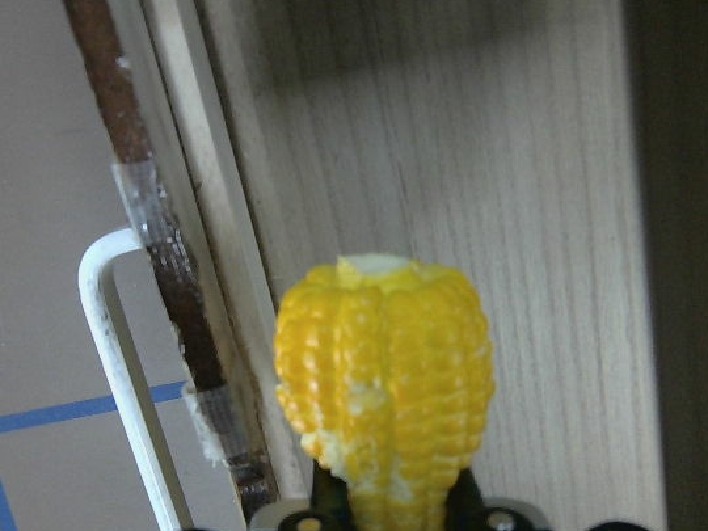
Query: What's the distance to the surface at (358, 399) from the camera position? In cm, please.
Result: 12.0 cm.
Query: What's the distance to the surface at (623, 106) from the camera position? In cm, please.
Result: 22.0 cm.
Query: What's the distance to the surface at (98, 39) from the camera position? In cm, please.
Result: 13.2 cm.
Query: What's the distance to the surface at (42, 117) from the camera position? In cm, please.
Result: 30.9 cm.
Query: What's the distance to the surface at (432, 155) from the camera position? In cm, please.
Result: 21.8 cm.
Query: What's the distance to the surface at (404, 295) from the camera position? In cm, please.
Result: 12.6 cm.
